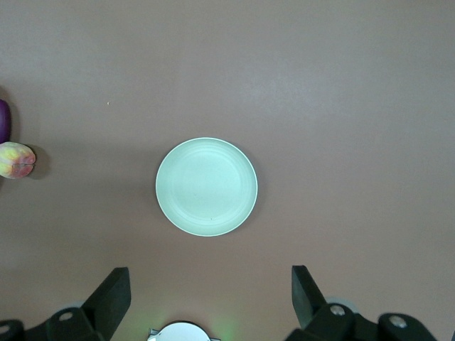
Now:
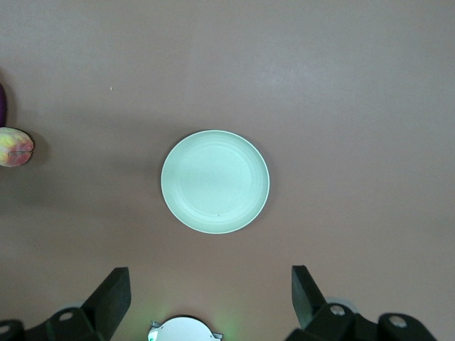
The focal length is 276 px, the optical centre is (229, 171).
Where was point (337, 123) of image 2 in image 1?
[317, 127]
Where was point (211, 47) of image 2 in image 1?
[199, 63]
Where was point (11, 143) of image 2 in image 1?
[15, 155]
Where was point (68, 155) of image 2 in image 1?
[68, 166]
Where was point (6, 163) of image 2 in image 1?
[9, 175]
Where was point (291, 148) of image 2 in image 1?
[276, 152]
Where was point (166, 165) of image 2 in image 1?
[160, 172]
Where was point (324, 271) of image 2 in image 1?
[315, 270]
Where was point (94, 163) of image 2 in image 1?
[93, 173]
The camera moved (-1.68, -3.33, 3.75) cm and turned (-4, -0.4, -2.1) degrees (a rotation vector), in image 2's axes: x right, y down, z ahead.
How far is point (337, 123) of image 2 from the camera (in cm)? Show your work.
In image 1: (317, 127)
Lens distortion: small
With the camera's turn undone = (317, 127) rotated by (4, 0.4, 2.1) degrees = (322, 110)
Shift in x = 322 - 337 = -15 px
Pixels from centre = 322 - 229 = 93 px
Depth = (focal length * move right - pixels from centre * move ahead) / shift = (276 * (-1.68) - 93 * 3.75) / (-15) = (-463.68 - 348.75) / (-15) = -812.43 / (-15) = 54.2 cm
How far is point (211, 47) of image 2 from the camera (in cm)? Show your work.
In image 1: (199, 63)
Lens distortion: small
With the camera's turn undone = (199, 63) rotated by (4, 0.4, 2.1) degrees = (205, 39)
Shift in y = 39 - 47 = -8 px, too small to triangulate
Depth by eye ≈ 52.2 cm
